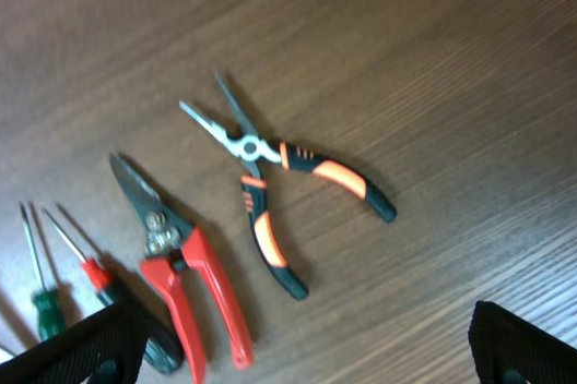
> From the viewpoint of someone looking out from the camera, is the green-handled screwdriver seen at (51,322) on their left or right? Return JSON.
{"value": "left"}
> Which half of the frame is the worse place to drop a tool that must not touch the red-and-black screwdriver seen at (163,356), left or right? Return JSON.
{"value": "left"}
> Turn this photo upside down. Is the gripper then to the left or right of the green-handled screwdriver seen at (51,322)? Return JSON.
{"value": "left"}
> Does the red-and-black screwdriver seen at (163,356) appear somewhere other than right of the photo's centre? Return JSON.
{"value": "yes"}
